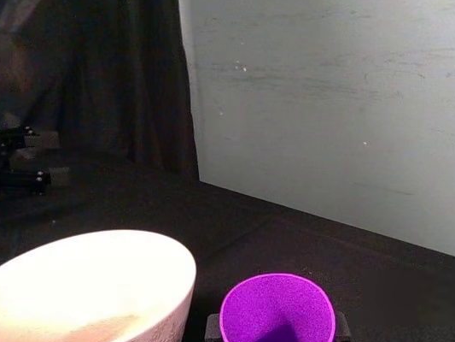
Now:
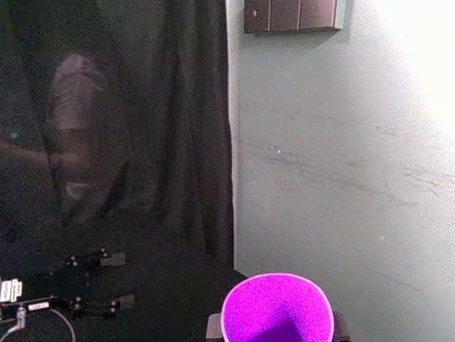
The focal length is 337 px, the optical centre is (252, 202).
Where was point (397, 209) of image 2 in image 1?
[379, 104]
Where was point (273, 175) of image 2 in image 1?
[240, 99]
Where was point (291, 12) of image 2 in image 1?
out of view
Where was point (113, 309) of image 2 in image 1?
[39, 179]
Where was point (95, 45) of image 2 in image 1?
out of view
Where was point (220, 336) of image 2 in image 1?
on the gripper
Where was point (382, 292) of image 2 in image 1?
[368, 207]
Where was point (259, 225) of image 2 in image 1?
[229, 161]
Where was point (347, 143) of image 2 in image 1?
[318, 40]
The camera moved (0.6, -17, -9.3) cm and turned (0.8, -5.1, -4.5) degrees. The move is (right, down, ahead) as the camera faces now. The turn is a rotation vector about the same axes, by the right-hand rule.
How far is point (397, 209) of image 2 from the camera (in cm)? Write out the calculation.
Match in image 1: (379, 104)
Lens distortion: small
Corrected for the turn = (379, 104) rotated by (-0.8, 5.1, 4.5) degrees = (421, 117)
Disparity in y = 117 - 209 = -92 px
Pixels from centre = 117 - 202 = -85 px
Depth = (focal length * move down - pixels from centre * move ahead) / disparity = (337 * (-17) - (-85) * (-9.3)) / (-92) = (-5729 - 790.5) / (-92) = -6519.5 / (-92) = 70.9 cm
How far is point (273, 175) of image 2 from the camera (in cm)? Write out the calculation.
Match in image 1: (240, 99)
Lens distortion: small
Corrected for the turn = (240, 99) rotated by (-0.8, 5.1, 4.5) degrees = (278, 104)
Disparity in y = 104 - 175 = -71 px
Pixels from centre = 104 - 202 = -98 px
Depth = (focal length * move down - pixels from centre * move ahead) / disparity = (337 * (-17) - (-98) * (-9.3)) / (-71) = (-5729 - 911.4) / (-71) = -6640.4 / (-71) = 93.5 cm
